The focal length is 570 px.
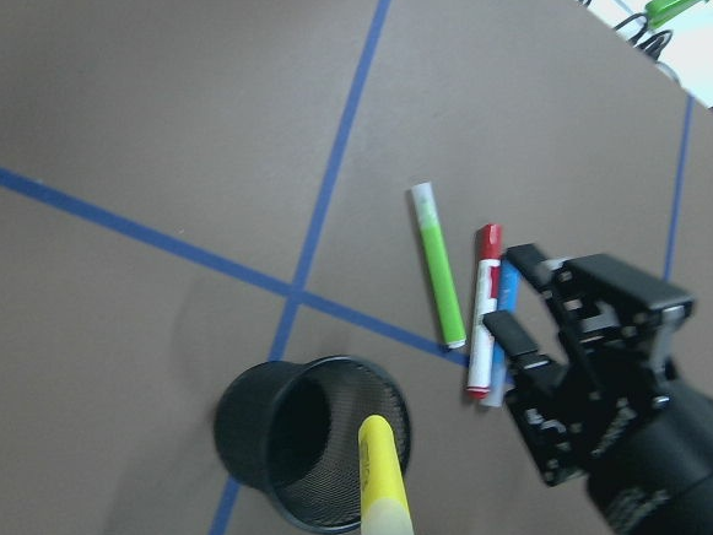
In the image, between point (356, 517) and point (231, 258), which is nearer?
point (356, 517)

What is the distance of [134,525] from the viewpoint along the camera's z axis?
1.091 ft

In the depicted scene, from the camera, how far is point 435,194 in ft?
1.56

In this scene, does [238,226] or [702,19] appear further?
[702,19]

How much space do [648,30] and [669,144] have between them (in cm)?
21.8

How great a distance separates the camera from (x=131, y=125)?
0.36 m

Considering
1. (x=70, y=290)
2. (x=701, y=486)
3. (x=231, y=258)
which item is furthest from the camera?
(x=231, y=258)

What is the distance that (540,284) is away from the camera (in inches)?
12.91

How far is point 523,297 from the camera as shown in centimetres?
50.9

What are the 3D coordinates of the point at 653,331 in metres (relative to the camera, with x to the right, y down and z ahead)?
(0.135, 0.029, 0.261)

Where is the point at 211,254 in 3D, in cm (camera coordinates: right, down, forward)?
(-9.6, -0.9, 37.6)

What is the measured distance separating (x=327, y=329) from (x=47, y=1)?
0.904ft

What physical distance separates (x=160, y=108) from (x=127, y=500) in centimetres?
24.4

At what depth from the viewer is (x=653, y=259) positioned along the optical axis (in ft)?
1.99

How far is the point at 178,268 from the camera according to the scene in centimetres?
36.5

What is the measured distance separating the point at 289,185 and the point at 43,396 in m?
0.20

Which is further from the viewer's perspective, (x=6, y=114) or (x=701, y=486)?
(x=6, y=114)

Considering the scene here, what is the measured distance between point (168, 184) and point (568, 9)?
462 millimetres

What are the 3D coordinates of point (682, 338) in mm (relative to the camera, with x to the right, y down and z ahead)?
(349, 75, 612)

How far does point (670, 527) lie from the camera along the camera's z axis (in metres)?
0.24

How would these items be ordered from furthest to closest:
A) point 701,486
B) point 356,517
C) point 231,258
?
point 231,258
point 356,517
point 701,486

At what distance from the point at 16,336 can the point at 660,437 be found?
0.33 metres

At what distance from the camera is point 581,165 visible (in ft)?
1.87
